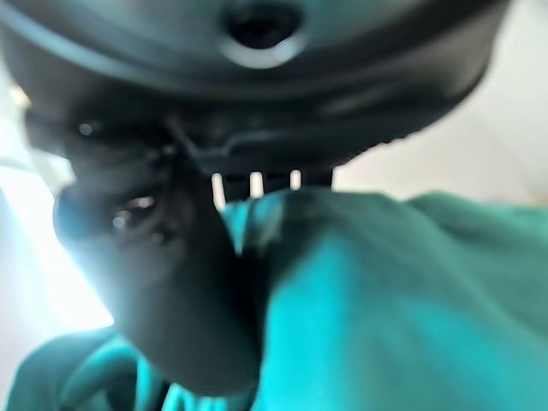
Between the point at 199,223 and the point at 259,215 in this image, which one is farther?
the point at 259,215

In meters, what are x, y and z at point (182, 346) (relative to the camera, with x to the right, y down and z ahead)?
(-0.025, 0.036, 0.070)

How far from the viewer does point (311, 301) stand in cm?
6.6

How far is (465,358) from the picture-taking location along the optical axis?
5.8 centimetres

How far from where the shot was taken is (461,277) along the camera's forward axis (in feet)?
0.236

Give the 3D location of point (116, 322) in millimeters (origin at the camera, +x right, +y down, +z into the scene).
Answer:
(-39, 27, 64)

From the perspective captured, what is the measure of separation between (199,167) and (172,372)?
0.060 m

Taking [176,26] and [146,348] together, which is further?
[146,348]

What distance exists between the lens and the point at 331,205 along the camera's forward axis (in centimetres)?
8.4

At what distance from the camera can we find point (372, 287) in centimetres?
6.7

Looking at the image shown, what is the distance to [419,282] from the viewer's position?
0.069m

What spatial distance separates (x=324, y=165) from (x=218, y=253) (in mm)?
35

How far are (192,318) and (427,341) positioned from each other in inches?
2.24

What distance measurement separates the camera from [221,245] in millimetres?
68

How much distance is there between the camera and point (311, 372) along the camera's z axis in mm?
58

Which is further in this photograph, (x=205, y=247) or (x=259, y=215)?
(x=259, y=215)

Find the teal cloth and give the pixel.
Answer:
(385, 300)
